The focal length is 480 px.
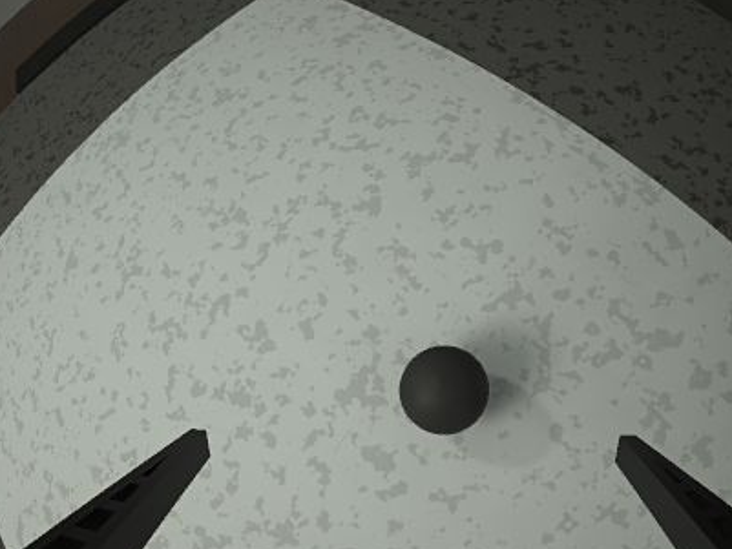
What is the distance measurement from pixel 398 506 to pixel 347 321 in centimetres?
8.6

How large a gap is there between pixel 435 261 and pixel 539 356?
6.5 centimetres

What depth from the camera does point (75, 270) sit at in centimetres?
28.0

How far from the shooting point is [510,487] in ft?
0.566

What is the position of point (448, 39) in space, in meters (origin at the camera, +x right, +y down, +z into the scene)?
(0.050, -0.156, 0.285)

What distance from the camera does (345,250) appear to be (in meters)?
0.235

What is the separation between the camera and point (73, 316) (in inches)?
10.44

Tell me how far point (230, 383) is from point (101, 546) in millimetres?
157

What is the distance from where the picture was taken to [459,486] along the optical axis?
0.178 metres

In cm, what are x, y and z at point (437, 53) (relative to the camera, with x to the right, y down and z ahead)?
(4.2, -14.1, 28.0)

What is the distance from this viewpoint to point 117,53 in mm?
389

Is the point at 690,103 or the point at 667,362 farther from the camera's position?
the point at 690,103

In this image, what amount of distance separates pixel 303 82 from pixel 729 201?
0.264 m

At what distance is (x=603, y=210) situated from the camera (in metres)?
0.212

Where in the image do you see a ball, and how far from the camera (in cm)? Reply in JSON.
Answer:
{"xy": [444, 389], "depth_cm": 16.2}

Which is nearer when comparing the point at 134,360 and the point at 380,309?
the point at 380,309

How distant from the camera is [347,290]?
22.5 centimetres
